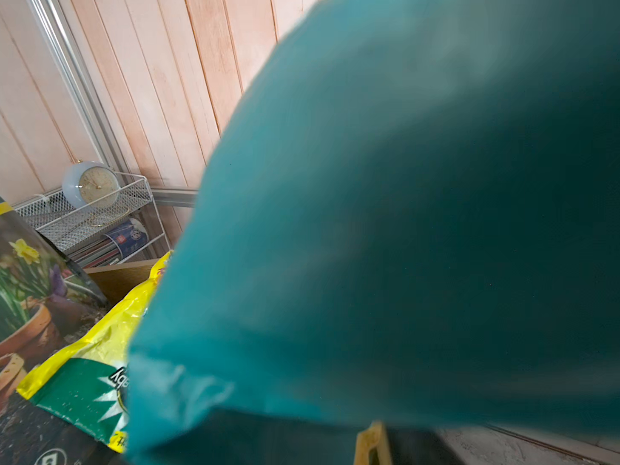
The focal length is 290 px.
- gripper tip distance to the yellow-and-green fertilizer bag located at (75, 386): 16.9 centimeters
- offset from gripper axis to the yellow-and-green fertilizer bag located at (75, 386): left: 14.0 centimeters, down: 7.1 centimeters
